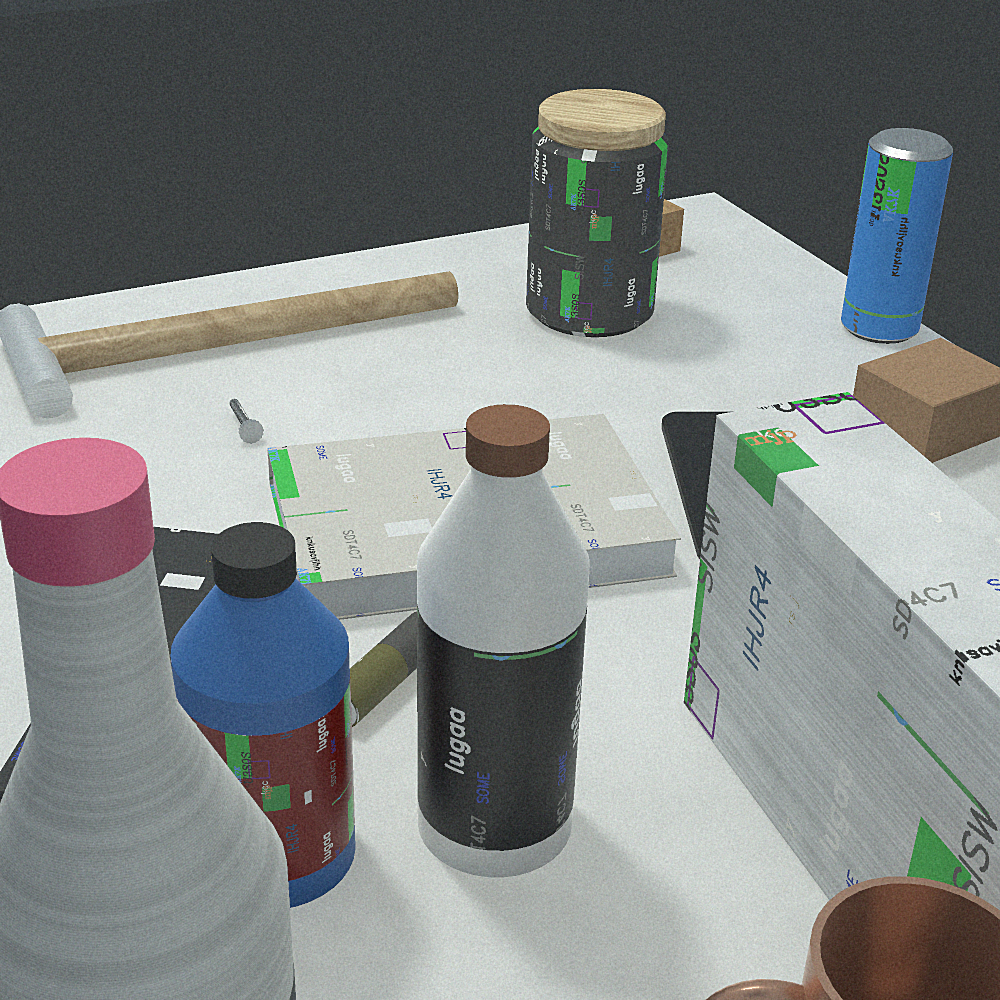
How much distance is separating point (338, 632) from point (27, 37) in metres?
4.586

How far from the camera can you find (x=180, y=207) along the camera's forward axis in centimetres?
362.1

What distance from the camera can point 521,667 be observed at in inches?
22.70

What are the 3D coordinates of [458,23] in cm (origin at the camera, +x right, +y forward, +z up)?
(-13.2, 497.0, 151.4)

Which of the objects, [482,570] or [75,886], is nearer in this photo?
[75,886]

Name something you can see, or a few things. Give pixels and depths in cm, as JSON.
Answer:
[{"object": "jar", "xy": [596, 211], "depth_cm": 99.5}, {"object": "box", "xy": [933, 397], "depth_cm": 90.3}]

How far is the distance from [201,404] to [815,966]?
599mm

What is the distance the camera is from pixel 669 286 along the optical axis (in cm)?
112.2

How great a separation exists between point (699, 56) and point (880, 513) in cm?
439.0

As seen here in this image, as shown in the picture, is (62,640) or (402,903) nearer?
(62,640)

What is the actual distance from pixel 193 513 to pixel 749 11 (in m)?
4.728

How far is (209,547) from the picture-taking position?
75.7 centimetres

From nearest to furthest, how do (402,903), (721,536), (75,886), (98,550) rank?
1. (98,550)
2. (75,886)
3. (402,903)
4. (721,536)

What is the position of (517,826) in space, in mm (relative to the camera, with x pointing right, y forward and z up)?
(7, 620, -129)

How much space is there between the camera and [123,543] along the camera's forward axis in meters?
0.313

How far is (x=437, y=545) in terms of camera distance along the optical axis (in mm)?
574

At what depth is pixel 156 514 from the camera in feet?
2.798

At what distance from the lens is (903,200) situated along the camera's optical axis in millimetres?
995
